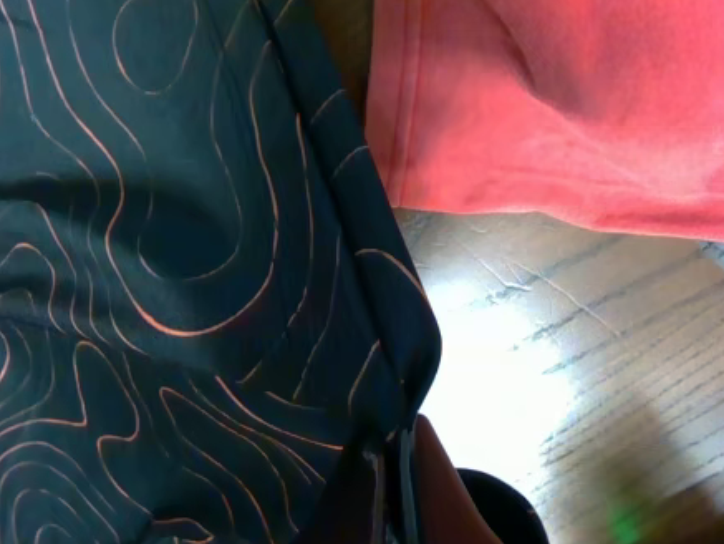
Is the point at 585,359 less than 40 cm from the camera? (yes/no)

yes

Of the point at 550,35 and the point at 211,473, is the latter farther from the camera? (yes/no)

yes

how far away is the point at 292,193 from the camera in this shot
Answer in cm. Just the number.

20.6

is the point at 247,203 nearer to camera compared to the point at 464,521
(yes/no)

no

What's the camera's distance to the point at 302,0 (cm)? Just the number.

19.2

